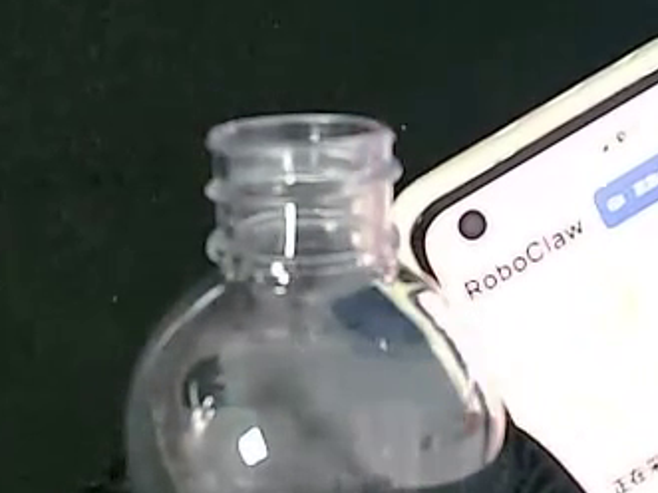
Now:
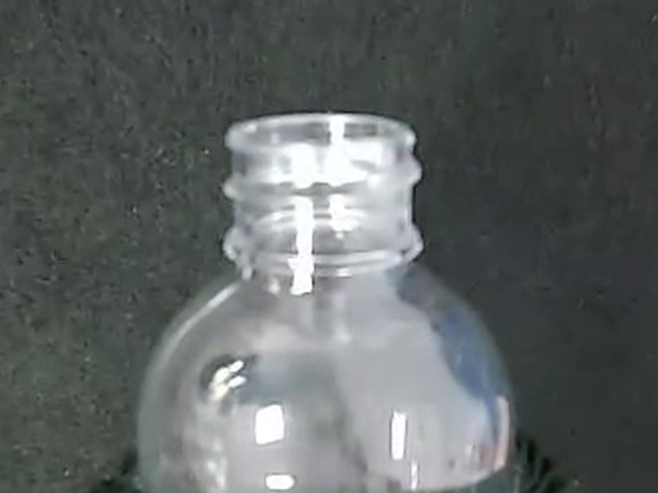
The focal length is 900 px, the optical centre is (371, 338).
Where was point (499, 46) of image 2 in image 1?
out of view
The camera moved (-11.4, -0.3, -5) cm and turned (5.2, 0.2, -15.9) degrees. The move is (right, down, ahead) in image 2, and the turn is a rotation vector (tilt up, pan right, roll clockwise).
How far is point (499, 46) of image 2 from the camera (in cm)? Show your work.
In image 1: out of view, so can't triangulate
Depth by eye ≈ 17.9 cm
